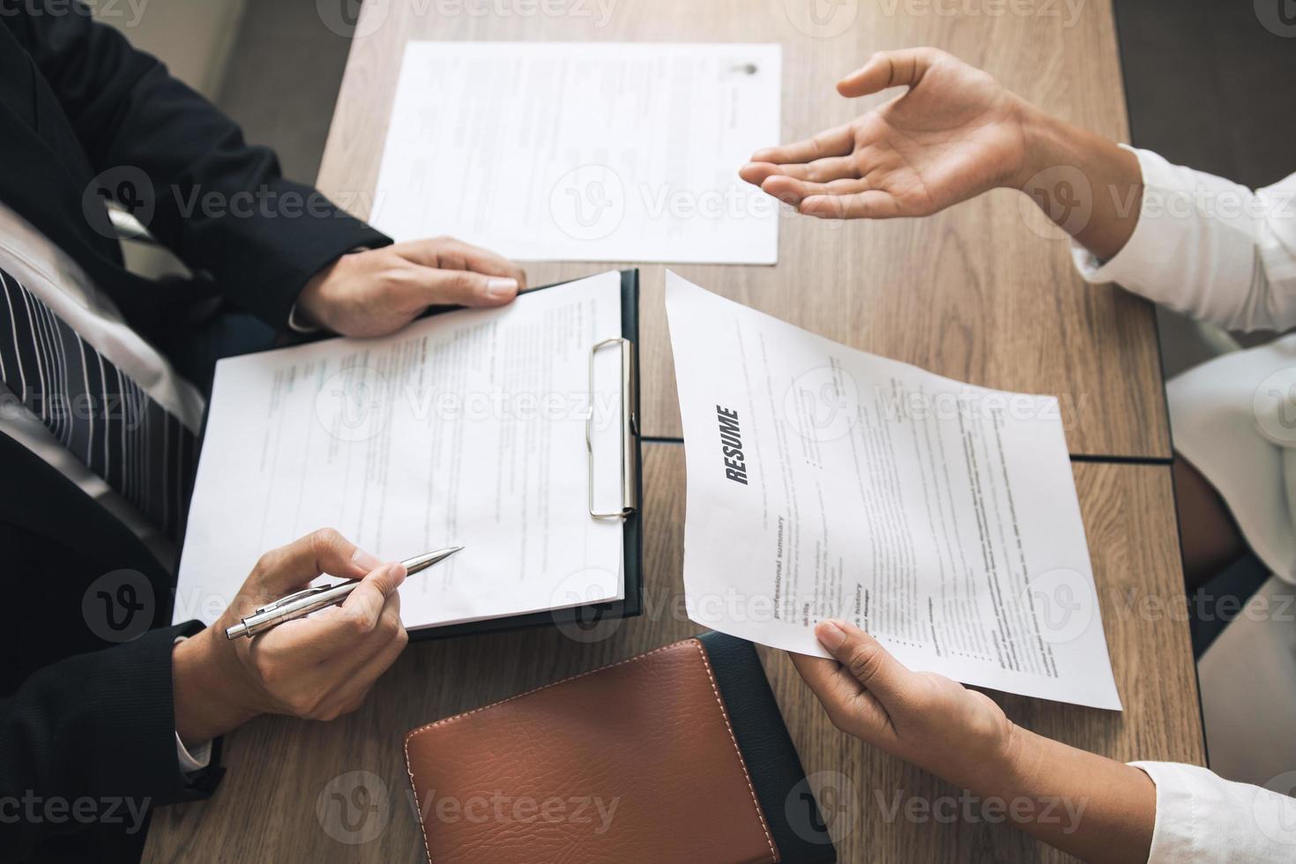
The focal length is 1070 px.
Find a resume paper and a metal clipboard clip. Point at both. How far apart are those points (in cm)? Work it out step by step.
Resume paper: at (880, 505), depth ≈ 61.3 cm
Metal clipboard clip: at (625, 430), depth ≈ 60.6 cm
Gap across the image ≈ 15.3 cm
Depth gap = 61.3 - 60.6 = 0.7 cm
Straight-line distance = √(gap across the image² + depth gap²) = √(15.3² + 0.7²) = 15.3 cm
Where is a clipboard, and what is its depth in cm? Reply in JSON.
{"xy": [629, 487], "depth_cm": 59.2}
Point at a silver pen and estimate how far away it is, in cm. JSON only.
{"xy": [319, 599], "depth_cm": 56.4}
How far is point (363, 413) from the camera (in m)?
0.664
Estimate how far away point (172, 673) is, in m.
0.586
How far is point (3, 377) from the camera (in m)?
0.615
